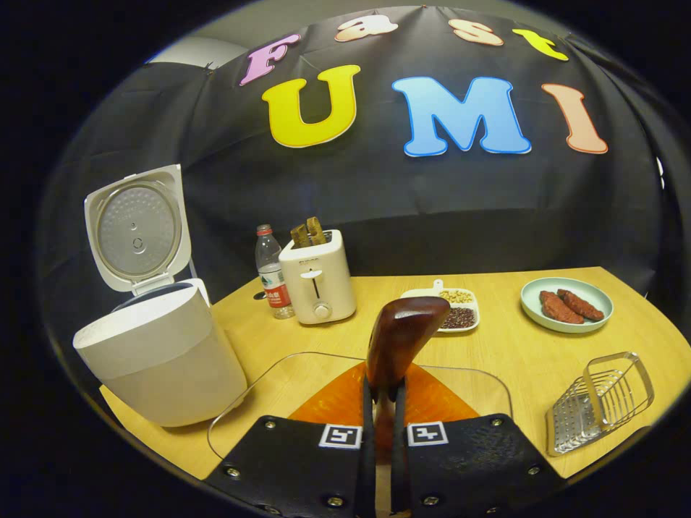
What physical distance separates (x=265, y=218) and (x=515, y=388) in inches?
30.64

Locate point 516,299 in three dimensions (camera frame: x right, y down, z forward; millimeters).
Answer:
(348, 94, 379)

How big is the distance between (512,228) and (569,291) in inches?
9.28

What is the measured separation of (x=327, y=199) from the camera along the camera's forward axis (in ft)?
2.064

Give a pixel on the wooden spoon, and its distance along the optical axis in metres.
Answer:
(400, 338), 0.082 metres

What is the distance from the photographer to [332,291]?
43.0 centimetres

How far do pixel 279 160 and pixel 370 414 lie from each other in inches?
28.99

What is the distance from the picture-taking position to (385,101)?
0.492 meters

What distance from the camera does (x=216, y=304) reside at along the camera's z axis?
64.1cm

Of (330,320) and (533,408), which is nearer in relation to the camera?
(533,408)

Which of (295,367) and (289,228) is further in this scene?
(289,228)

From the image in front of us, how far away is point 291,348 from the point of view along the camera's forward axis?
38.8 cm

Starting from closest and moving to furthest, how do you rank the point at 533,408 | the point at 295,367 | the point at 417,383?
the point at 417,383 < the point at 533,408 < the point at 295,367

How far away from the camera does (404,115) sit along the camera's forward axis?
1.604 ft

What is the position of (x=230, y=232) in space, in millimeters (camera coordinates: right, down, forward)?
(-423, -109, 775)

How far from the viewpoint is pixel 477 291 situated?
452mm

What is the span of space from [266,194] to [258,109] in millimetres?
366

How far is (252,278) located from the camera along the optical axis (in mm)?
810
